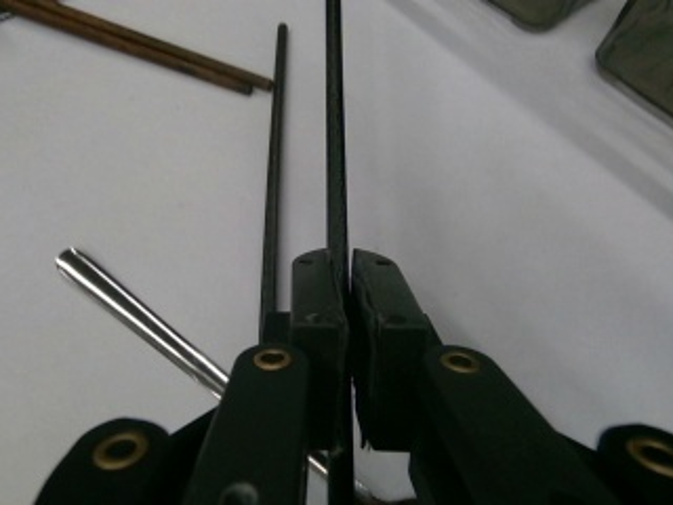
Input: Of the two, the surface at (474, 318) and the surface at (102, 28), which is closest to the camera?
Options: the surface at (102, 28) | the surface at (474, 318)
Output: the surface at (474, 318)
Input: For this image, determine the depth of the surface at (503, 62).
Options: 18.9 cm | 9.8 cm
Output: 18.9 cm
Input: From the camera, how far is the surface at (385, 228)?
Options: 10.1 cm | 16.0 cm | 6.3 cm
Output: 16.0 cm
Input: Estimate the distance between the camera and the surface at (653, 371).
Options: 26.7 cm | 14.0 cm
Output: 14.0 cm
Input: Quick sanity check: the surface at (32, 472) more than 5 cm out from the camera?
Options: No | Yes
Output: Yes
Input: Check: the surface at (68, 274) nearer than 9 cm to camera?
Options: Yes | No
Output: No
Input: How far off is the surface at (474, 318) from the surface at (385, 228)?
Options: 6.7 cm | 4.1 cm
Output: 4.1 cm
